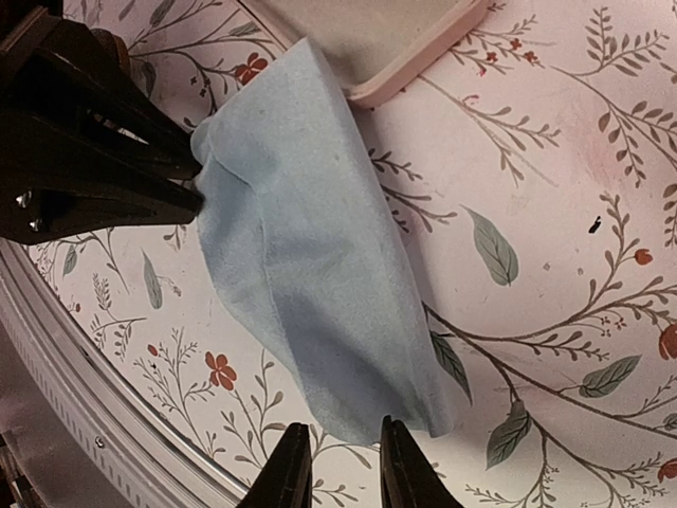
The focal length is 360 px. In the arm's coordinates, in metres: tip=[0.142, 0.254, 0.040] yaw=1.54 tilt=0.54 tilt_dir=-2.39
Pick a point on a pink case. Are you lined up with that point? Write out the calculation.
Pink case: at (377, 42)
Where the gripper would land: (369, 404)
Gap right in the image ≈ 0.003 m
Gap up in the image ≈ 0.124 m
Image right, in the arm's axes = (cos(yaw), sin(yaw)) = (cos(1.54), sin(1.54)) = (0.031, 1.000)
Image up, in the arm's axes = (-sin(yaw), cos(yaw)) = (-1.000, 0.031)
Move = gap right × image right + gap up × image up = 0.003 × (0.031, 1.000) + 0.124 × (-1.000, 0.031) = (-0.124, 0.007) m
Target = tip + move = (0.142, 0.254) + (-0.124, 0.007) = (0.018, 0.261) m
Length of the move = √((-0.124)² + 0.007²) = 0.124 m
Lined up (within 0.02 m)? 0.124 ≥ 0.02, so no
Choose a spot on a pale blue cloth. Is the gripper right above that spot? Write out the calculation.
Pale blue cloth: at (309, 267)
Where the gripper would land: (369, 404)
Gap right in the image ≈ -0.022 m
Gap up in the image ≈ 0.045 m
Image right, in the arm's axes = (cos(yaw), sin(yaw)) = (cos(1.54), sin(1.54)) = (0.031, 1.000)
Image up, in the arm's axes = (-sin(yaw), cos(yaw)) = (-1.000, 0.031)
Move = gap right × image right + gap up × image up = -0.022 × (0.031, 1.000) + 0.045 × (-1.000, 0.031) = (-0.046, -0.021) m
Target = tip + move = (0.142, 0.254) + (-0.046, -0.021) = (0.096, 0.233) m
Length of the move = √((-0.046)² + (-0.021)²) = 0.051 m
Lined up (within 0.02 m)? 0.051 ≥ 0.02, so no
